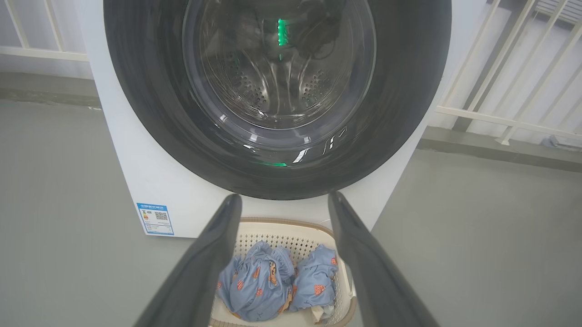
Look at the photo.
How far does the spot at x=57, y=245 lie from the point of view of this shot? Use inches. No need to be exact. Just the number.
21

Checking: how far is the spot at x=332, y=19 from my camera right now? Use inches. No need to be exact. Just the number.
13

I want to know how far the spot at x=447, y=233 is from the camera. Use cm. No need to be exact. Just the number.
78

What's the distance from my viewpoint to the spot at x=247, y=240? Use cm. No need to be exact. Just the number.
54

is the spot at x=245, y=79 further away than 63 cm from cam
nope

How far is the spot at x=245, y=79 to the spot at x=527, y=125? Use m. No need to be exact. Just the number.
1.74

